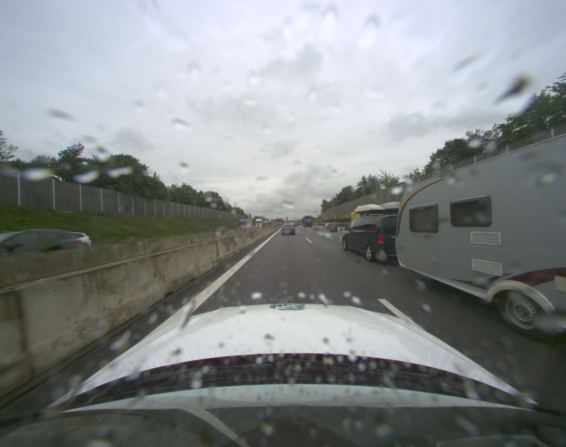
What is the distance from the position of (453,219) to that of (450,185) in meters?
0.60

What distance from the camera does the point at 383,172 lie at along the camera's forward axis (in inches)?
2221

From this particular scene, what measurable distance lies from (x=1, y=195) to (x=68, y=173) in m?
12.0

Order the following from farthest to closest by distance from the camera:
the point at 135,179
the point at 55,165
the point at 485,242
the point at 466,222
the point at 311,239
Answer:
the point at 135,179
the point at 55,165
the point at 311,239
the point at 466,222
the point at 485,242

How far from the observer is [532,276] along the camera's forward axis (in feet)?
8.71

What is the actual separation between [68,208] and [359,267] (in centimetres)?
4496

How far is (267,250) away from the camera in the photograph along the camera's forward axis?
39.8ft

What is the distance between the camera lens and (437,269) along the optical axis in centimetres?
429

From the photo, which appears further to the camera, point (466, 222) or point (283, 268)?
point (283, 268)

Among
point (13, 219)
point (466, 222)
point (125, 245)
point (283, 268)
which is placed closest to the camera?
point (466, 222)

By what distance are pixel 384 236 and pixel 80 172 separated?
4779 centimetres

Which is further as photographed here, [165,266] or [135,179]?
[135,179]

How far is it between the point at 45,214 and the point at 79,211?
5495 mm

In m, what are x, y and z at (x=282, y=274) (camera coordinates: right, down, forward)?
(-0.01, 1.50, 6.53)

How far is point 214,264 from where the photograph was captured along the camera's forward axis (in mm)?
7550

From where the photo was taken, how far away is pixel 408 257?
20.6 ft

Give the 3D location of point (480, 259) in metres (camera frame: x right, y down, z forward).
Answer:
(3.09, 0.56, 3.38)

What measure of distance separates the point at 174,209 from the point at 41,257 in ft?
214

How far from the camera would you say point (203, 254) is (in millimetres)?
6826

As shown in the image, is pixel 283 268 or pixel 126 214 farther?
pixel 126 214

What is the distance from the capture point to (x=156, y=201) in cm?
5661

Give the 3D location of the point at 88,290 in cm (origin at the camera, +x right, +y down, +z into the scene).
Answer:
(-261, 88, 294)

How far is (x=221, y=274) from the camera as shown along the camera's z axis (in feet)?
21.4
